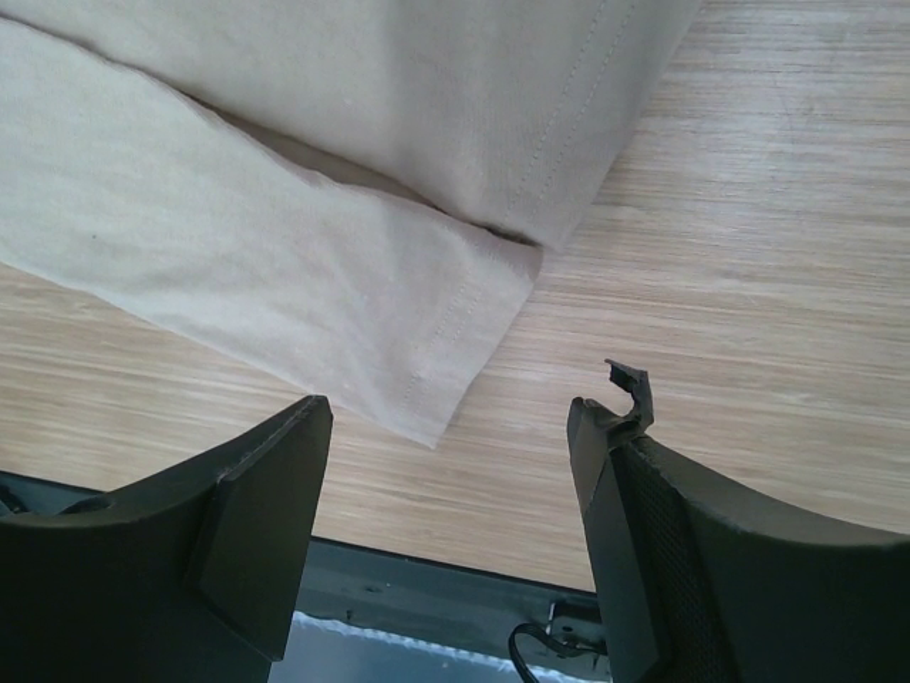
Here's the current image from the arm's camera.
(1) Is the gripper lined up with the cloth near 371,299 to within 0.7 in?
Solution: no
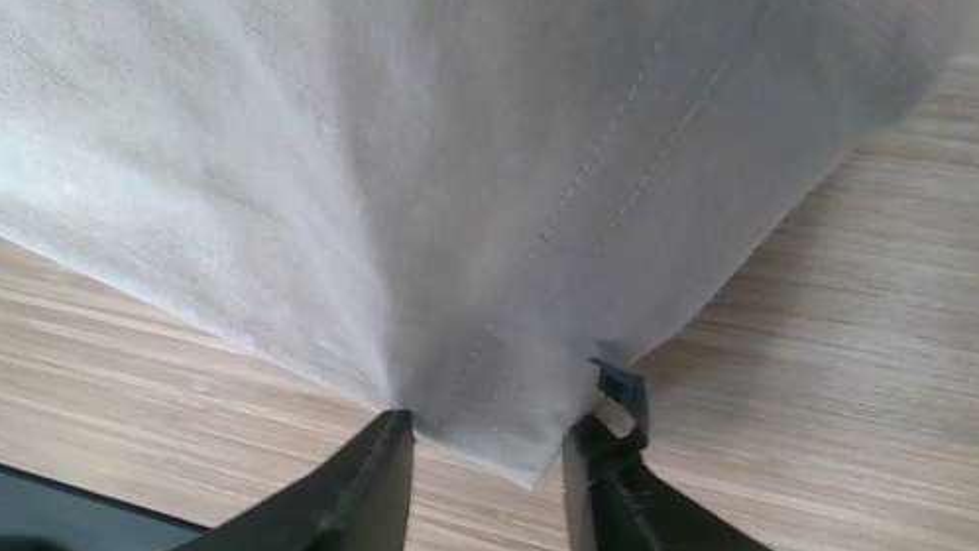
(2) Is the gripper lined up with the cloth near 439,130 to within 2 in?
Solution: no
